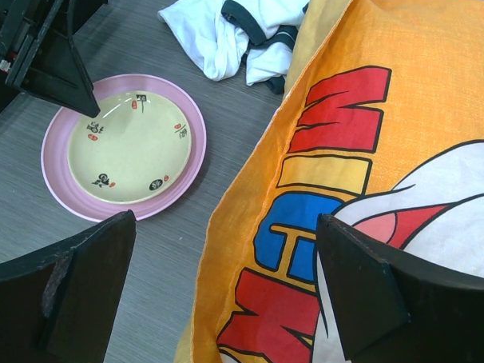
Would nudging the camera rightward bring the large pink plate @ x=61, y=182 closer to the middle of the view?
No.
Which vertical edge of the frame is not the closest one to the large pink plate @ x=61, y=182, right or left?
Right.
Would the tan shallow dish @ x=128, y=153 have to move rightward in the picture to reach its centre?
Yes.
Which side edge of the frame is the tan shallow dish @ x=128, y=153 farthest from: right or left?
Right.
